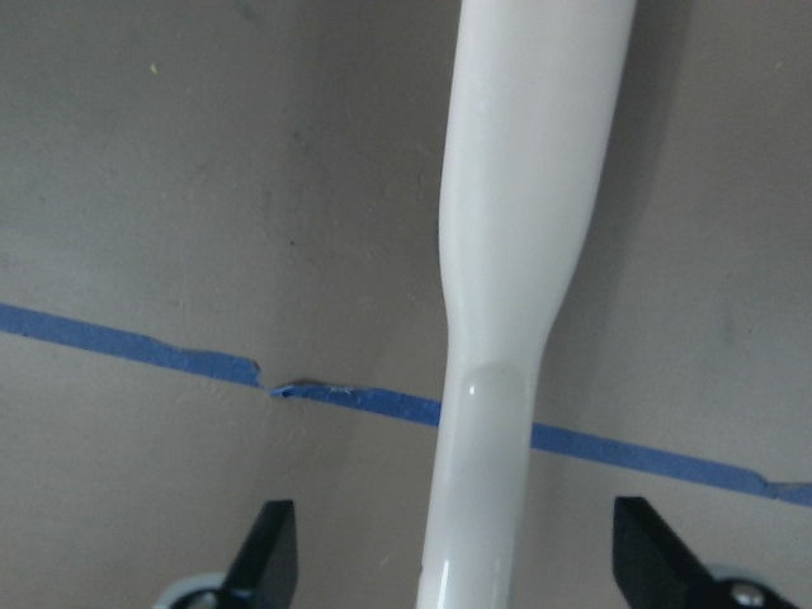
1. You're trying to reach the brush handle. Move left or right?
Right
